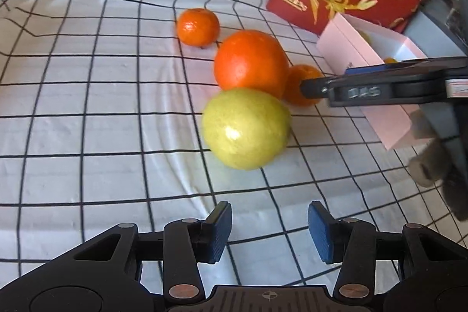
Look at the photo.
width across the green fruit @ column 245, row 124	6.1 cm
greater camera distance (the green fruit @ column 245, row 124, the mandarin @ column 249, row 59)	the mandarin
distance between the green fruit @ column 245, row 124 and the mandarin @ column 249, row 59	6.5 cm
